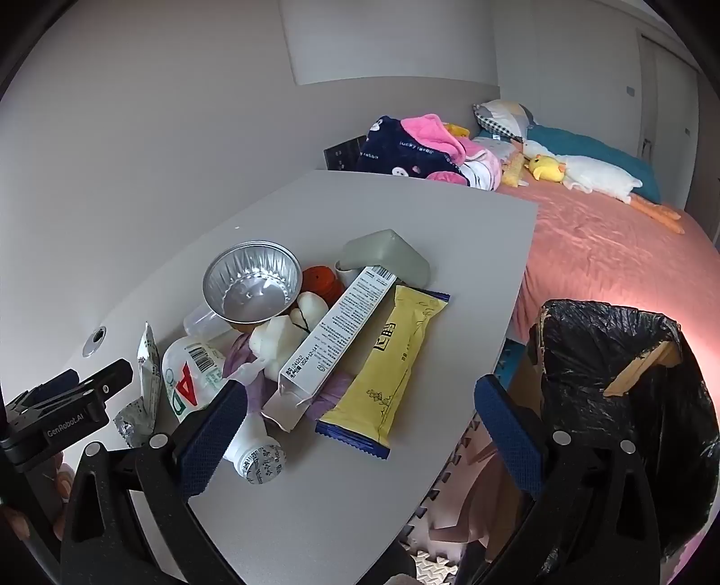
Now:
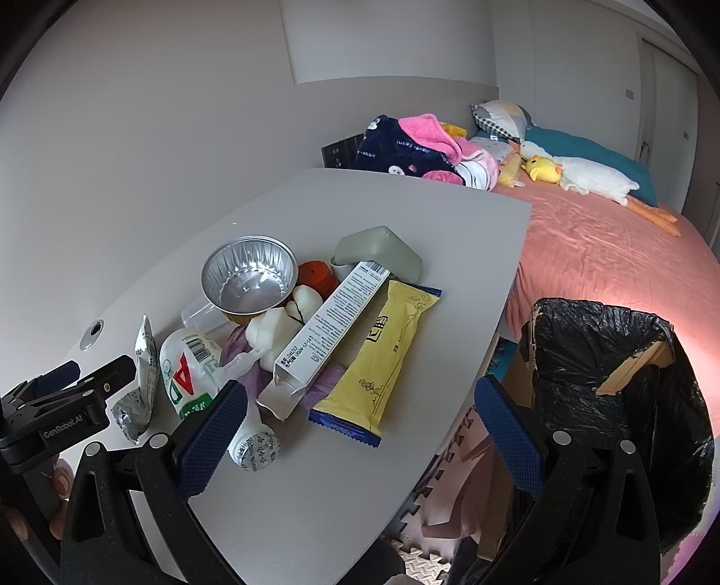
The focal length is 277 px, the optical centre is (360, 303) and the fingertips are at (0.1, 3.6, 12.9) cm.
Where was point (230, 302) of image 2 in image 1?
[233, 309]
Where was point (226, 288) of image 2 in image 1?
[228, 295]
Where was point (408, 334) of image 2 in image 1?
[416, 341]
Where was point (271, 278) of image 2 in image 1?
[275, 284]
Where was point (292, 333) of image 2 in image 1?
[297, 341]
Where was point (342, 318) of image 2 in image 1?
[348, 326]
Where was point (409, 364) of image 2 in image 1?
[417, 372]
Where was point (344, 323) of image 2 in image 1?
[351, 330]
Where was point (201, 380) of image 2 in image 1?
[204, 390]
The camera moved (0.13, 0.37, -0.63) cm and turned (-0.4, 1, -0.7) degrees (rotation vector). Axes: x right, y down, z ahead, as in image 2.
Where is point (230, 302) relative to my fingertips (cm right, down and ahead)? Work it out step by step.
In image 1: (233, 309)
Lens distortion: small
With the camera's turn undone = (233, 309) rotated by (0.4, -1, 0.7) degrees = (227, 306)
Parallax in y = 306 - 302 = 4 px, too small to triangulate
Depth by eye ≈ 23.3 cm
Right of the camera ≈ -11.9 cm
Down from the camera ≈ -0.1 cm
From the fingertips = (right, down, depth) - fingertips = (-11.9, -0.1, 23.3) - (0.1, 3.6, 12.9) = (-12.0, -3.7, 10.4) cm
Between the fingers? no
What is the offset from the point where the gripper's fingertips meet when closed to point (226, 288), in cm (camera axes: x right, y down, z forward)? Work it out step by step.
In image 1: (228, 295)
Lens distortion: small
With the camera's turn undone = (228, 295) rotated by (0.4, -1, 0.7) degrees = (222, 291)
Parallax in x = 222 - 226 = -4 px, too small to triangulate
Depth by eye ≈ 23.9 cm
Right of the camera ≈ -12.7 cm
Down from the camera ≈ -1.4 cm
From the fingertips = (right, down, depth) - fingertips = (-12.7, -1.4, 23.9) - (0.1, 3.6, 12.9) = (-12.8, -5.0, 11.0) cm
Between the fingers? no
